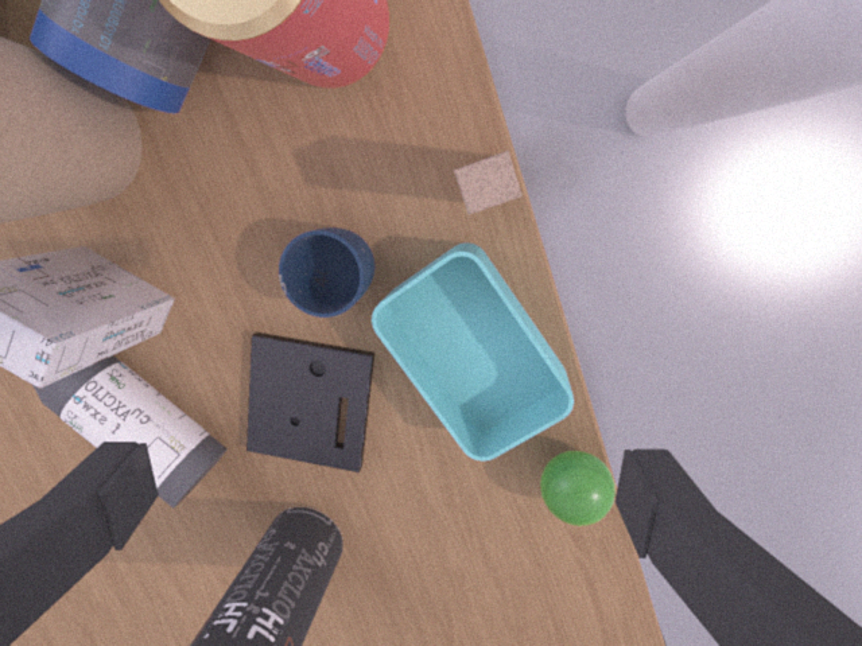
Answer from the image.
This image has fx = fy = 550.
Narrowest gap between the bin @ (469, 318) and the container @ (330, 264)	1.1cm
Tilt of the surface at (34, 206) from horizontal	85 deg
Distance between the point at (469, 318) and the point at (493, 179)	11.7cm
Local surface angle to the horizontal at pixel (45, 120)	87 deg
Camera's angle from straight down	17 deg
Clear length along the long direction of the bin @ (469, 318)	10.4cm
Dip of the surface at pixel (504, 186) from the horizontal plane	0 deg
